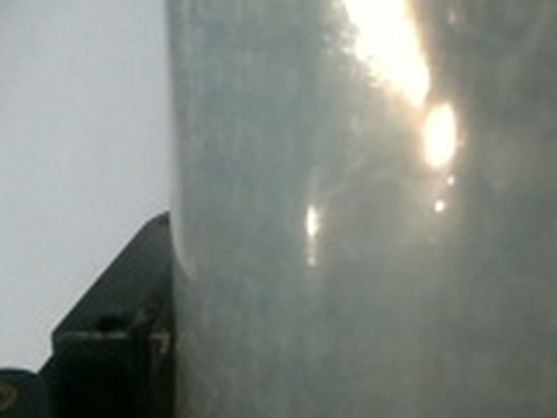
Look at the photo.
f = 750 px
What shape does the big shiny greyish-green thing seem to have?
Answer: upright with a straight left side
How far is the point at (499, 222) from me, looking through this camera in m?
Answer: 0.06 m
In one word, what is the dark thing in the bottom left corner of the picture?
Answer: gripper
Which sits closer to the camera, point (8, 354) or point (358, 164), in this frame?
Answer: Point (358, 164)
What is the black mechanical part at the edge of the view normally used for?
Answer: gripping and holding objects
